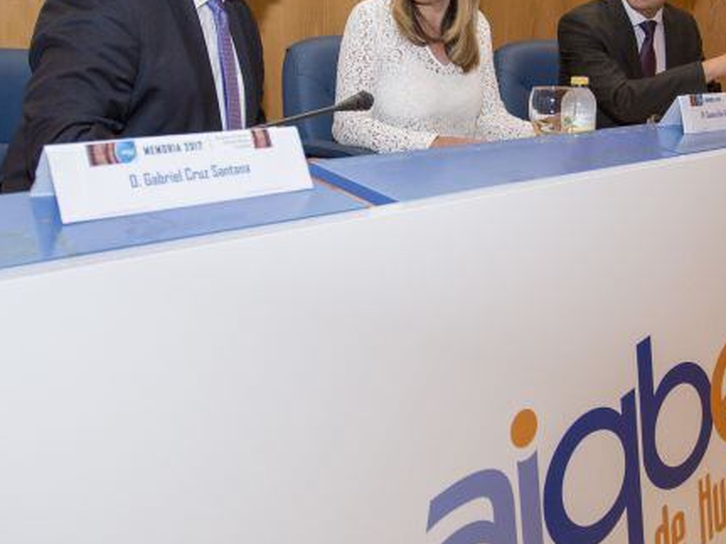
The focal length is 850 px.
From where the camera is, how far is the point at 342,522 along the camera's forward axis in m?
0.78

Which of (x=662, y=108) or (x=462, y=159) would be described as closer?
(x=462, y=159)

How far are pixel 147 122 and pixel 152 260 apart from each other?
0.94 metres

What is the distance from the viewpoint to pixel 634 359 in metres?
1.08

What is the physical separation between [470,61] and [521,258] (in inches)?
59.6

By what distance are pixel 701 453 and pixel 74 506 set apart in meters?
0.90

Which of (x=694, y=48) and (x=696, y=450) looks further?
(x=694, y=48)

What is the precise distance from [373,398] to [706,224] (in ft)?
2.16

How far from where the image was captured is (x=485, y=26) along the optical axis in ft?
8.10

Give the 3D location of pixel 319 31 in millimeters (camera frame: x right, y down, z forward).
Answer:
(-155, -869, 3047)

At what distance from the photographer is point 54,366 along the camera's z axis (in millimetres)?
622

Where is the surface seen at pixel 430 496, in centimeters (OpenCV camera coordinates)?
(7, 22, 85)

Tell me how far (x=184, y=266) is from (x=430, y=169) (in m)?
0.42

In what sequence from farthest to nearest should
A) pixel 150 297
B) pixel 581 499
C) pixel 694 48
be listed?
pixel 694 48 > pixel 581 499 > pixel 150 297

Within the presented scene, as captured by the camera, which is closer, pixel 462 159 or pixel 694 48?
pixel 462 159

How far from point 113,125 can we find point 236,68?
39 centimetres

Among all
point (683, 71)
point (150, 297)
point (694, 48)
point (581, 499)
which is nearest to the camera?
point (150, 297)

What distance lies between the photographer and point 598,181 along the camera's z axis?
1010 millimetres

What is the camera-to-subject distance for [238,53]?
72.0 inches

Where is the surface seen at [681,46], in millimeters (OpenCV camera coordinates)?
(1083, -768, 2756)

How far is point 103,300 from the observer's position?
2.11 ft

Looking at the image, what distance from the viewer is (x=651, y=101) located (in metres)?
2.28

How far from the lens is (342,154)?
2.12 metres
